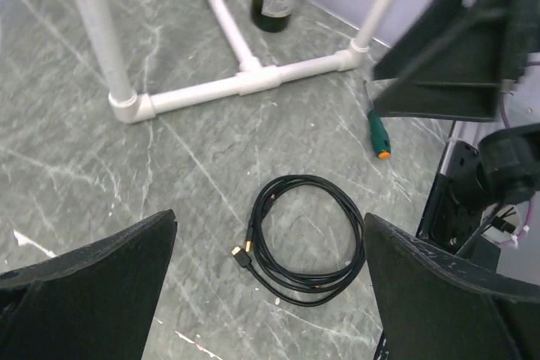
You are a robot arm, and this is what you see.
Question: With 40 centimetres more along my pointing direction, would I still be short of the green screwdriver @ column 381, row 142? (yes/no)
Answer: no

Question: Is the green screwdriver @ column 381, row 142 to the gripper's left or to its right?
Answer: right

